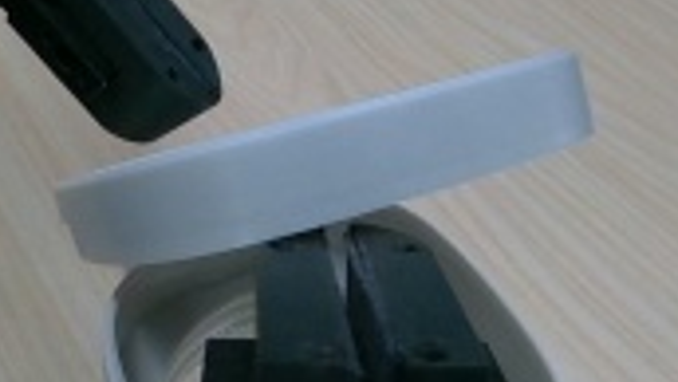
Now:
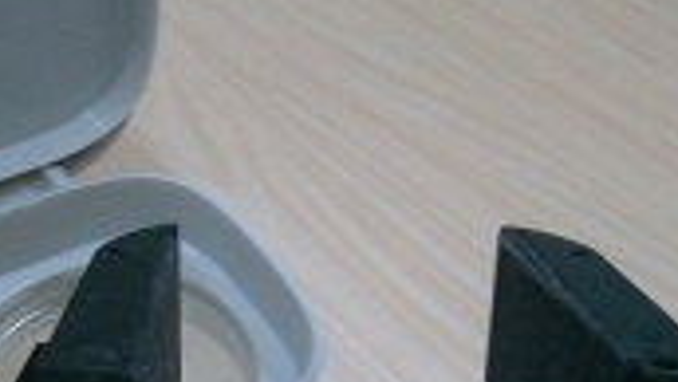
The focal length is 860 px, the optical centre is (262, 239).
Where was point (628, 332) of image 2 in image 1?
on the gripper
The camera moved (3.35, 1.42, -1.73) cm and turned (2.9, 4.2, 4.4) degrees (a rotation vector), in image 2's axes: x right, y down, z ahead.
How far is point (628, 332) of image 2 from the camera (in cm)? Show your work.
Match in image 1: it moves with the camera, so can't triangulate
Depth ≈ 8.0 cm
